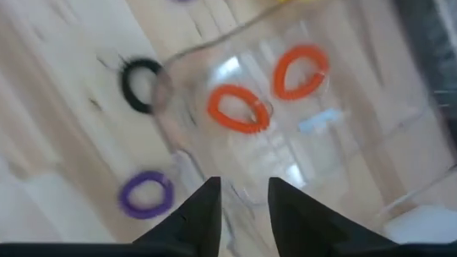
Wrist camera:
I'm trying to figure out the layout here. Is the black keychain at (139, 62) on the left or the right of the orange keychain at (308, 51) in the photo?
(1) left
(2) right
1
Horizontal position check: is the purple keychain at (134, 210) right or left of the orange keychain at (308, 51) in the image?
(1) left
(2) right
1
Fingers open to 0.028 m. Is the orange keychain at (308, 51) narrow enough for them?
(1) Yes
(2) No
2
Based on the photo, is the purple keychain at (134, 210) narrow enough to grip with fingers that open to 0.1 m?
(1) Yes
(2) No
1
